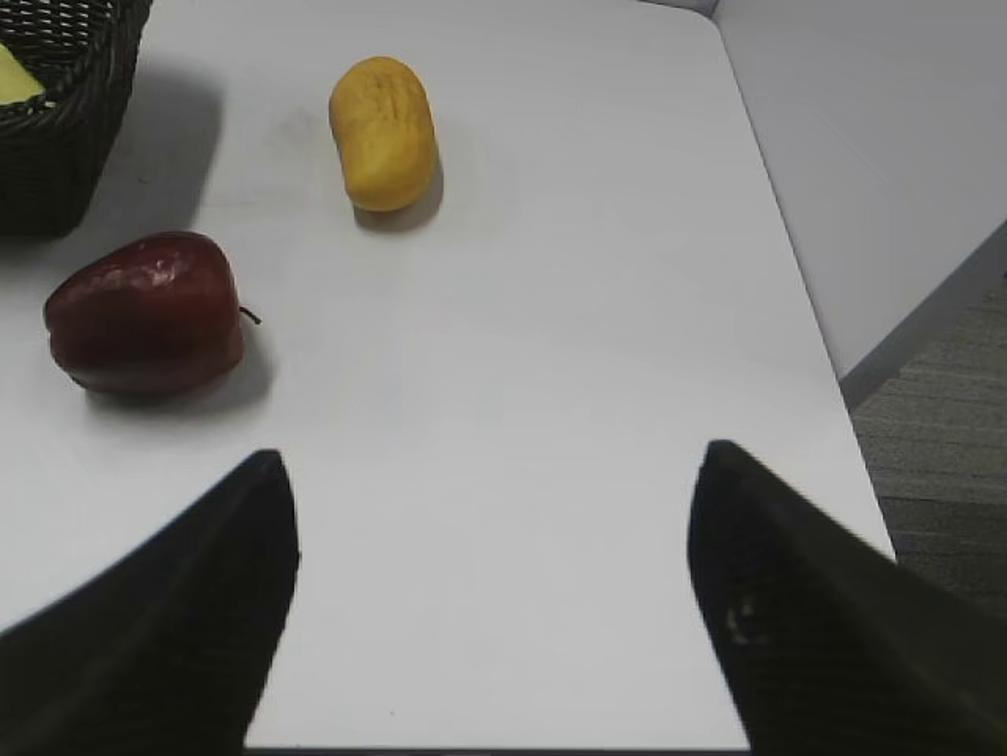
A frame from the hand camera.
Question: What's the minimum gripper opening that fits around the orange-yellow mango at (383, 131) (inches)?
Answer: 2.5 in.

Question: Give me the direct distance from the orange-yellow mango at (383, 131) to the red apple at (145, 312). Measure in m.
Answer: 0.193 m.

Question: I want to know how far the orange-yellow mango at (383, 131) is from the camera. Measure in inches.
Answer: 18.7 in.

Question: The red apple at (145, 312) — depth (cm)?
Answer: 34.8 cm.

